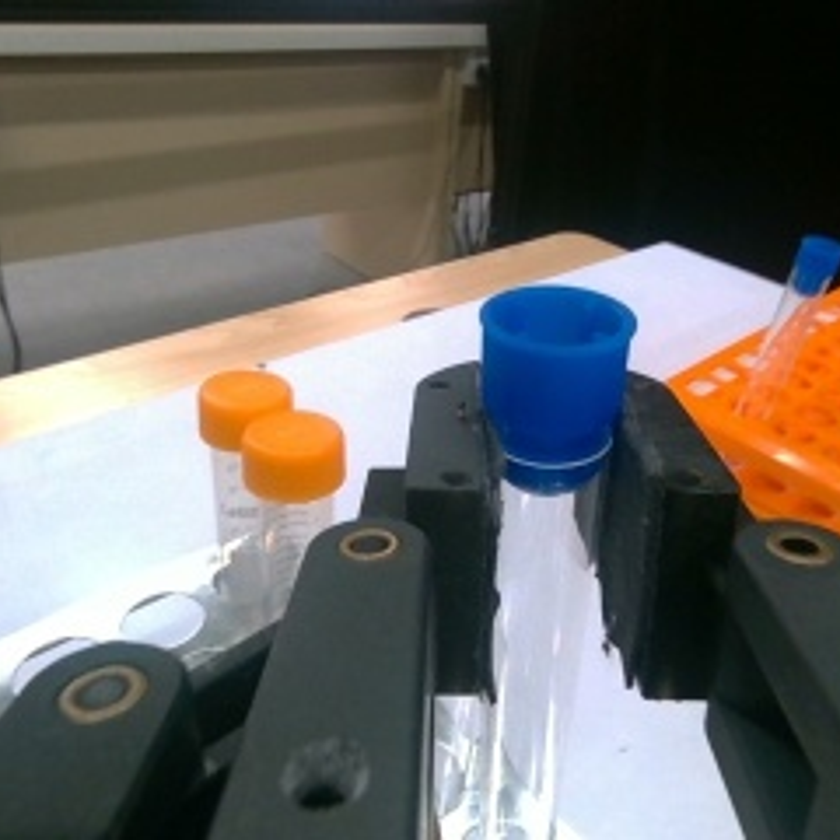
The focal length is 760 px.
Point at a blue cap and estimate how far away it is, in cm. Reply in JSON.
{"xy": [568, 425], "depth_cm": 9.4}
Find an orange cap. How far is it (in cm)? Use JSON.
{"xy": [295, 439], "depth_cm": 15.3}
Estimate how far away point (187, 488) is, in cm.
33.6
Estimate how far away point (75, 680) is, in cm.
6.0
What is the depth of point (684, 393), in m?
0.34
